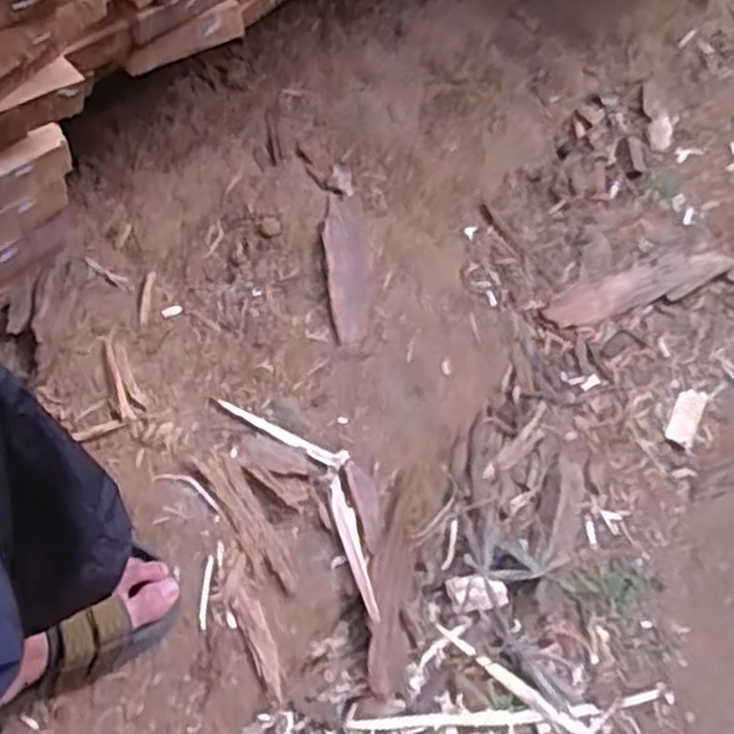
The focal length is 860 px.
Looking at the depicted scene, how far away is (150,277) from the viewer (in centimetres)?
87.6

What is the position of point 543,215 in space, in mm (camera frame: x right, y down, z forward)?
(216, -206, 1172)

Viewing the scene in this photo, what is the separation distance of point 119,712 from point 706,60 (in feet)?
3.997

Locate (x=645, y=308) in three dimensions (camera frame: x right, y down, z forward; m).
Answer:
(0.324, -0.083, 1.149)

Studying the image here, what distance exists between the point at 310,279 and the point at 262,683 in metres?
0.410

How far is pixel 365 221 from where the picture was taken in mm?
1027

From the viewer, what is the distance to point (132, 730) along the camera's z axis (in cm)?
73.0

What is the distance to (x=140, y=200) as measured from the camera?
0.900m

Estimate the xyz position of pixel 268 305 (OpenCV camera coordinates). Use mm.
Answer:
(-111, -70, 926)

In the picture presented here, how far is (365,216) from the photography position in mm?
1031

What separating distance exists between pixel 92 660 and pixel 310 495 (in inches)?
9.80

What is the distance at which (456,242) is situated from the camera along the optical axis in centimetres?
108.6

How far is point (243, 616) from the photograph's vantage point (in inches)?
30.31

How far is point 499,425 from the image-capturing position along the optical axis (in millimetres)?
1018

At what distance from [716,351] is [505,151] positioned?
34.9 centimetres

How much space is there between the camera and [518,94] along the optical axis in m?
1.226
